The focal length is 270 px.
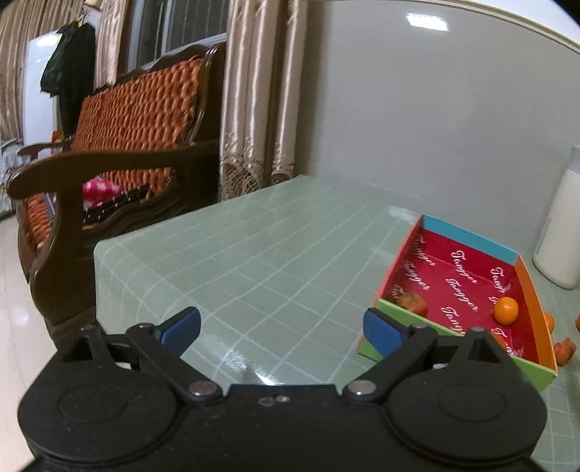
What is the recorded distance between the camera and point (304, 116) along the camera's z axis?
2.238 feet

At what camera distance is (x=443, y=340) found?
0.273 feet

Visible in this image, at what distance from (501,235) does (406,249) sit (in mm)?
416

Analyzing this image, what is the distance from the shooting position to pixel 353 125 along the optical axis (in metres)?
0.615

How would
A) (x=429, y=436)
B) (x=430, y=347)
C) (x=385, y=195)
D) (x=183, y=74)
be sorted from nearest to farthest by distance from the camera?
(x=429, y=436)
(x=430, y=347)
(x=385, y=195)
(x=183, y=74)

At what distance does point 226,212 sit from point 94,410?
398mm

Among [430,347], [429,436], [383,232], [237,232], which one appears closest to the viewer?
[429,436]

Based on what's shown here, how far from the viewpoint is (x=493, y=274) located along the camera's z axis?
30.1 centimetres

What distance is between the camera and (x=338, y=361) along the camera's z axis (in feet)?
0.628

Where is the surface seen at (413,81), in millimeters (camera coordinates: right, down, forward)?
(297, -375, 487)

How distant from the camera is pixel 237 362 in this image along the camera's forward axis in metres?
0.186

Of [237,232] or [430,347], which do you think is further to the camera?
[237,232]

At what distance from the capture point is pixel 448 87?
0.445 metres

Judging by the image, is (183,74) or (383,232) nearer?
(383,232)

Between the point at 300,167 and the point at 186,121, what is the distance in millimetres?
361

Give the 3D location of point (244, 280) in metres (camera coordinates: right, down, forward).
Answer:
(-0.041, 0.036, 0.275)

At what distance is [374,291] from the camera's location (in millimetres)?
275

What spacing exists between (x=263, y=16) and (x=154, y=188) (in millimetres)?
595

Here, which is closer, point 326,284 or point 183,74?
point 326,284

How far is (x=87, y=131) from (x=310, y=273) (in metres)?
1.731

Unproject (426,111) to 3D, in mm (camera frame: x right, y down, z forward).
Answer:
(321, -303, 499)

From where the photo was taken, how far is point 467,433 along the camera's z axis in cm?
3.6

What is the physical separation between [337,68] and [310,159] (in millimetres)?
267
